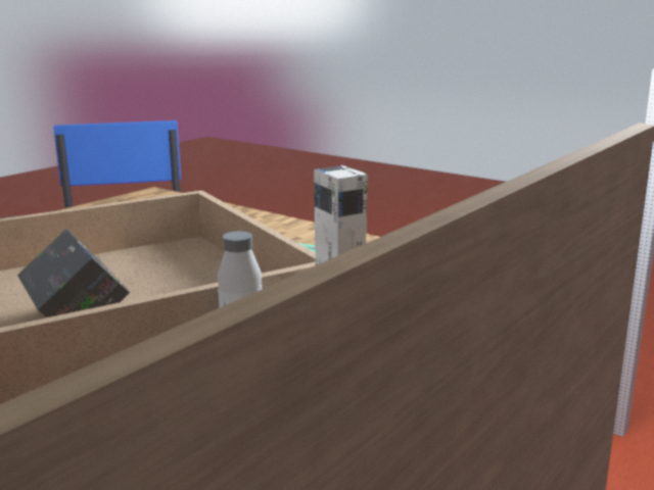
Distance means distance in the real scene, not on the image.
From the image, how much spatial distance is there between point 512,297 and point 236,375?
341 millimetres

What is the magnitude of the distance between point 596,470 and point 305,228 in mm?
576

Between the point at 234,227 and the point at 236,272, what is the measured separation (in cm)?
32.5

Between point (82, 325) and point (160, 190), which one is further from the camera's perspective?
point (160, 190)

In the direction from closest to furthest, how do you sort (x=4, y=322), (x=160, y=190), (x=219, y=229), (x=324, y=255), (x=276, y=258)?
(x=324, y=255), (x=4, y=322), (x=276, y=258), (x=219, y=229), (x=160, y=190)

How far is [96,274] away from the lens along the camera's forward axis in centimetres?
80.9

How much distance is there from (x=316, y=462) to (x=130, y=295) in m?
0.578

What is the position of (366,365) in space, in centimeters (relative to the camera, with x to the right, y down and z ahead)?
(2.5, 7.6, 46.0)

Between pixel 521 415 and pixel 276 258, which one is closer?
pixel 521 415

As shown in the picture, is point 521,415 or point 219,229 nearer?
point 521,415

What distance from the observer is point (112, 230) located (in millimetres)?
1113

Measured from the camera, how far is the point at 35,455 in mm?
278

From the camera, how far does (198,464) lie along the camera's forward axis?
0.353 m

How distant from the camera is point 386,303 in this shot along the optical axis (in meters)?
0.465

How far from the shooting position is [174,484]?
13.45 inches

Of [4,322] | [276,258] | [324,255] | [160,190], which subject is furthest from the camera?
[160,190]

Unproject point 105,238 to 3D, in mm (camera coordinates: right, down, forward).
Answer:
(-334, -10, 1110)

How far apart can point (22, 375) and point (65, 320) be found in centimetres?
6.5

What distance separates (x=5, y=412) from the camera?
0.279 m

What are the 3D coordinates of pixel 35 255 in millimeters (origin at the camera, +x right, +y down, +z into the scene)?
(-422, 15, 1063)

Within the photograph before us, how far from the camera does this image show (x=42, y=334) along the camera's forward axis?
2.304 ft

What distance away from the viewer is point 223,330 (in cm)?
34.8

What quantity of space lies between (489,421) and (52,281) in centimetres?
49.2
